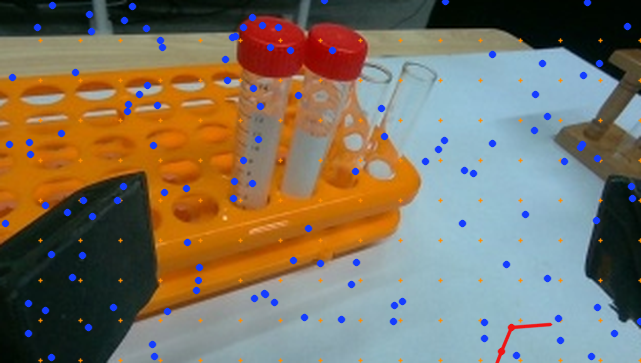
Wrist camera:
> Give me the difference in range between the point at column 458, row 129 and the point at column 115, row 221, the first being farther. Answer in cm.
28.1 cm
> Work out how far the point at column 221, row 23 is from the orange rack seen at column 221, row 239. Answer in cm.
179.6 cm
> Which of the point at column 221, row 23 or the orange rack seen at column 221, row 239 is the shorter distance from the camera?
the orange rack seen at column 221, row 239
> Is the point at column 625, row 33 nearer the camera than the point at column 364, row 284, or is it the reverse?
the point at column 364, row 284
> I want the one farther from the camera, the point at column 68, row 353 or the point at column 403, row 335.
the point at column 403, row 335
